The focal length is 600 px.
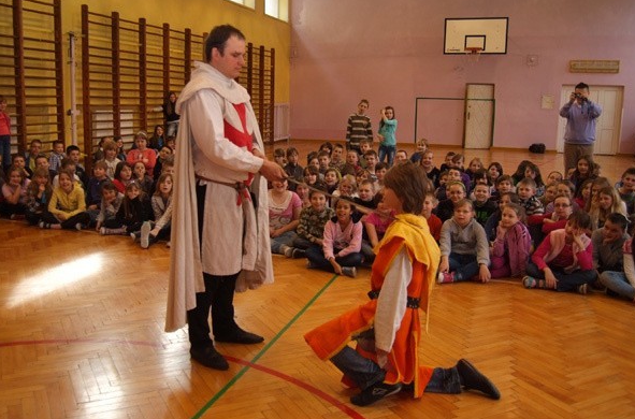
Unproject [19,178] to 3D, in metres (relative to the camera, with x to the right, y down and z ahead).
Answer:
(-3.66, -0.38, 7.43)

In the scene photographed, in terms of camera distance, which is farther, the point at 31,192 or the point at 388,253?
the point at 31,192

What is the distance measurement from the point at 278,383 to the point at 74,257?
129 inches

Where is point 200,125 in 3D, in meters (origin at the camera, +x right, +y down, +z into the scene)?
(-0.59, -0.42, 3.03)

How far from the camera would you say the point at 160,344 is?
3.59 meters

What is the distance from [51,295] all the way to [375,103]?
14.7 metres

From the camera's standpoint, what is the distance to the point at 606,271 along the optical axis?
16.2ft

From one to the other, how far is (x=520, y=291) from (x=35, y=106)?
7804 millimetres

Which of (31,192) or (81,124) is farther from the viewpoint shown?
(81,124)

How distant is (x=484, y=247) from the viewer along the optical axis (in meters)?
5.22

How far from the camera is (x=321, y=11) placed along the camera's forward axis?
59.8 ft

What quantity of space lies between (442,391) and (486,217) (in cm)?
325

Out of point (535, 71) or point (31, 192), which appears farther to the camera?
point (535, 71)

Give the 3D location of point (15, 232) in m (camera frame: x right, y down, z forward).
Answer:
(-3.27, 0.25, 6.55)

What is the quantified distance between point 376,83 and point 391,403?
1587 centimetres

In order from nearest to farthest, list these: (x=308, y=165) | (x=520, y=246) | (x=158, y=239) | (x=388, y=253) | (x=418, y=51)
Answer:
(x=388, y=253)
(x=520, y=246)
(x=158, y=239)
(x=308, y=165)
(x=418, y=51)

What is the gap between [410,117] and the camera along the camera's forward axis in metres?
17.8

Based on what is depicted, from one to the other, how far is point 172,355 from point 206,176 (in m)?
1.07

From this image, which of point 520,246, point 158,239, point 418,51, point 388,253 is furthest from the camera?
point 418,51

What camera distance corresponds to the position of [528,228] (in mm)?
5791

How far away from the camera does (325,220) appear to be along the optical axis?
577 cm

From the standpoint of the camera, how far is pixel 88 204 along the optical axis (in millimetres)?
7463

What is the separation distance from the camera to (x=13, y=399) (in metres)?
2.91
